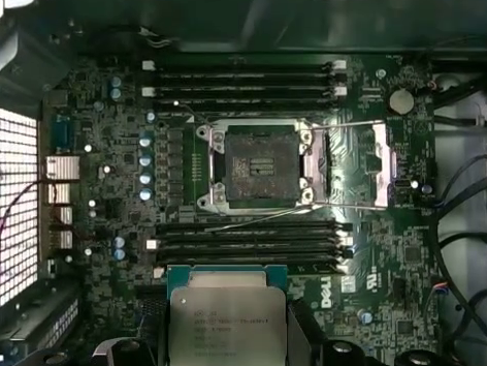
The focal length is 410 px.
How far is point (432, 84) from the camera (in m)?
0.317
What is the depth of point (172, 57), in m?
0.326
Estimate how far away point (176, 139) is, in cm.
32.0
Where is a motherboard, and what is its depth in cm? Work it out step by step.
Location: (258, 159)
Edge pixels: (45, 204), (427, 209)
Span in pixels = √((427 - 45)² + (209 - 204)²) = 382 px
Real span ≈ 29.7 cm
Depth = focal length · real span / span in pixels = 410 · 29.7 / 382 = 31.9 cm
